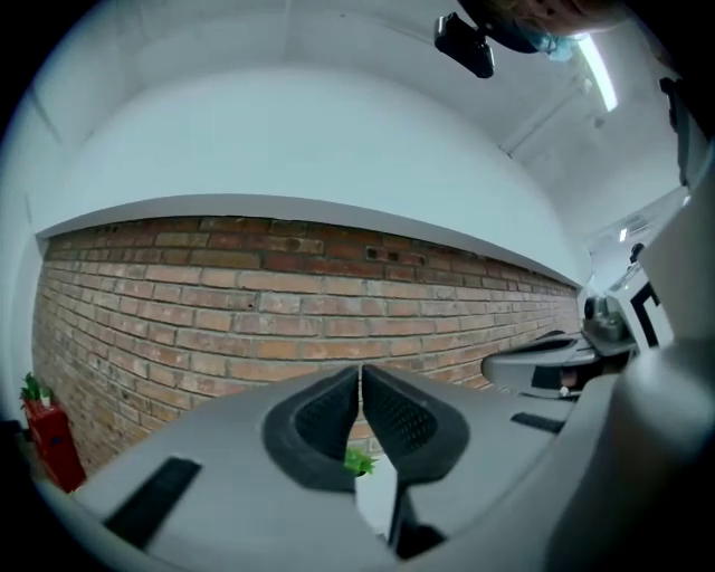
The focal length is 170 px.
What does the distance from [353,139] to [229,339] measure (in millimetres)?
692

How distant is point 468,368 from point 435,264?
40.2 centimetres

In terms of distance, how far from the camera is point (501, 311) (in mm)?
630

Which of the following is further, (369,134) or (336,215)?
(369,134)

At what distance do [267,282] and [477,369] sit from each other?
30.30 inches

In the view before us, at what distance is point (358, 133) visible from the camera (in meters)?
0.465

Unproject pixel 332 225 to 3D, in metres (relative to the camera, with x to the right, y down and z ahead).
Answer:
(-0.078, -0.187, 0.506)

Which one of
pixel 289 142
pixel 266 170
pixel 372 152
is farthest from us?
pixel 372 152

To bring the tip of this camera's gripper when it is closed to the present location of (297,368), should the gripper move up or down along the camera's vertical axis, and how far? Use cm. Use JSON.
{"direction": "down", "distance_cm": 15.4}

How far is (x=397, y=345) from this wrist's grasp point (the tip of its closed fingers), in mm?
389

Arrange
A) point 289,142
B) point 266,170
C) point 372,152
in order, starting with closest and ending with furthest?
1. point 266,170
2. point 289,142
3. point 372,152

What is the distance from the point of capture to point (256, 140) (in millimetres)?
356

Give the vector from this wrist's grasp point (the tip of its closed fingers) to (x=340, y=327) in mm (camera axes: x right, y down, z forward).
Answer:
(-53, 61, 325)

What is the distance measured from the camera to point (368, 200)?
39.3 cm

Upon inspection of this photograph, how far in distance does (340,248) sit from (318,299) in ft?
0.546

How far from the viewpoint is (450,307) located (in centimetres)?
55.0

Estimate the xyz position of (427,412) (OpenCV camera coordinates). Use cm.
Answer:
(2.9, 5.3, 5.7)

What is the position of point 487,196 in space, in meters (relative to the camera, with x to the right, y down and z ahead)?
(0.595, -0.406, 0.604)

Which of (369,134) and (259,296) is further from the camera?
(369,134)

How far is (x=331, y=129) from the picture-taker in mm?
439

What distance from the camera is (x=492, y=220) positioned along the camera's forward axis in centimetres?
55.3

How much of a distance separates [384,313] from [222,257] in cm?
48.9

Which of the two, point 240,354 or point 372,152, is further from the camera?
point 372,152

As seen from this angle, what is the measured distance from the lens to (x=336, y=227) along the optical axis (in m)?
0.509

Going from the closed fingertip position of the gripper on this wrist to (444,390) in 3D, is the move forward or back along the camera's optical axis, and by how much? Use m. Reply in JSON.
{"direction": "back", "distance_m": 0.040}

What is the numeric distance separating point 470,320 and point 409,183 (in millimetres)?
530

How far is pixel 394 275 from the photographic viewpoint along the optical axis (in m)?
0.521
